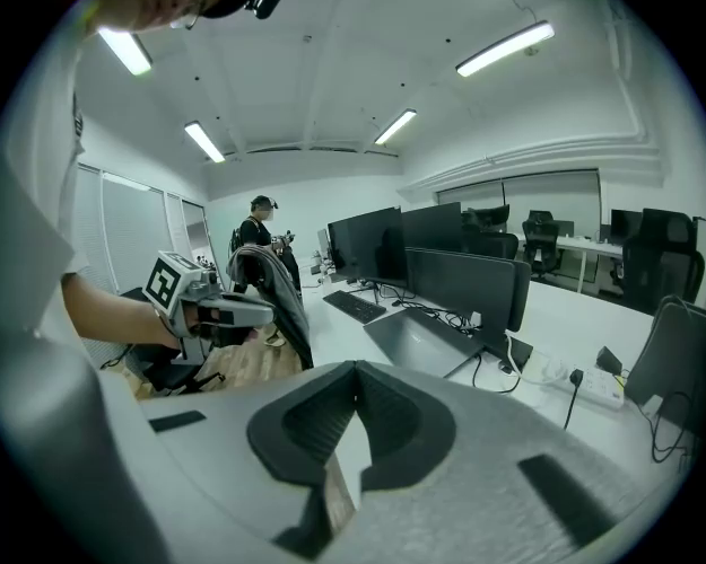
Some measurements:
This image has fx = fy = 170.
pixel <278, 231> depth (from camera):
3.71 m
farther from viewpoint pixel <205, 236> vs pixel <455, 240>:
pixel <205, 236>
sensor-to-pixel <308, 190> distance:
3.82 m
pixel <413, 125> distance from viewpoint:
3.03 m
